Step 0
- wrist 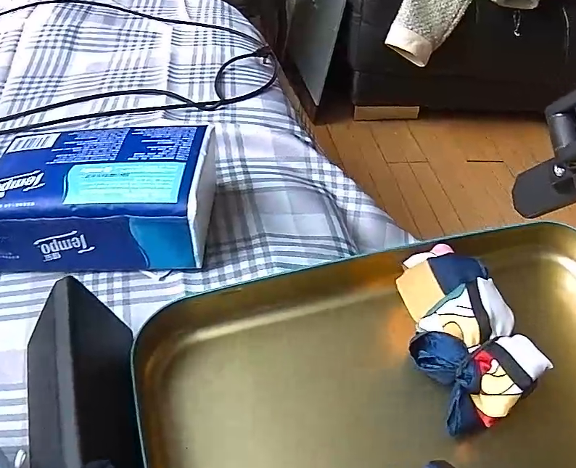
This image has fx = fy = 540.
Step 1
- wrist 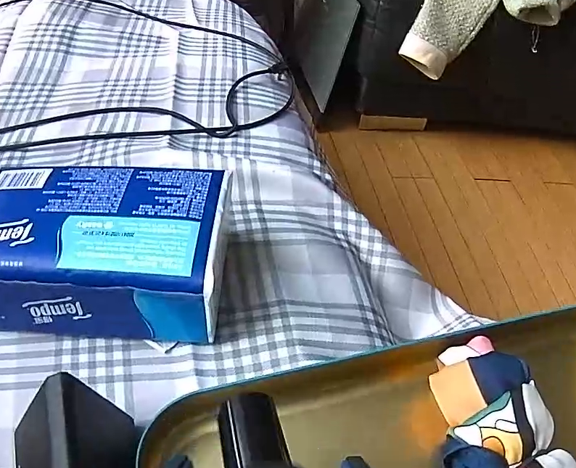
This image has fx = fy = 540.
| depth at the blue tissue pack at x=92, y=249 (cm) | 27.7 |
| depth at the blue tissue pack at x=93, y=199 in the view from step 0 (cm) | 32.0 |
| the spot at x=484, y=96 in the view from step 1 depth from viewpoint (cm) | 111.1 |
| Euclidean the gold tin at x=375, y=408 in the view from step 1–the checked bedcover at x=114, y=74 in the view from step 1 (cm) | 41.9 |
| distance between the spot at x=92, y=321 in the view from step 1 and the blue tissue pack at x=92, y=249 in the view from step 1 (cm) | 4.6 |
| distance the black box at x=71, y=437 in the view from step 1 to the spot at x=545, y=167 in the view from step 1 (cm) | 122.9 |
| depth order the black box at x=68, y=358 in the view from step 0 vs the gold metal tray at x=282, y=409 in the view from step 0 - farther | gold metal tray |
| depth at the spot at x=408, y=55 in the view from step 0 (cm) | 103.7 |
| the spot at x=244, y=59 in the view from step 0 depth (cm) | 59.1 |
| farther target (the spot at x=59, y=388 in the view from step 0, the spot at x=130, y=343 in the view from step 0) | spot at x=130, y=343 in the view from step 0 |
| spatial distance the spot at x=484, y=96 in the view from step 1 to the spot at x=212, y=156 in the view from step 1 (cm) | 88.7 |
